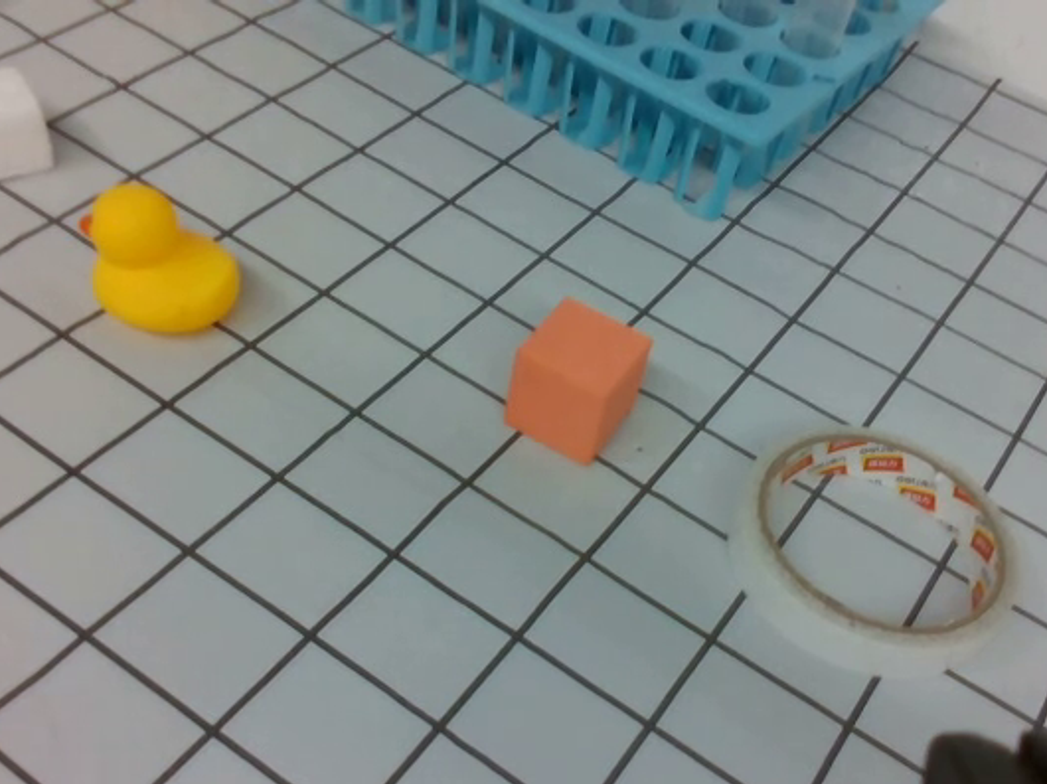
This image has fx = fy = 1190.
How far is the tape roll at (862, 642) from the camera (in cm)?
38.6
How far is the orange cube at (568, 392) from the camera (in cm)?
41.6
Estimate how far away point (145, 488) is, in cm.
38.9
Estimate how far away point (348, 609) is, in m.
0.372
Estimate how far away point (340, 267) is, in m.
0.470
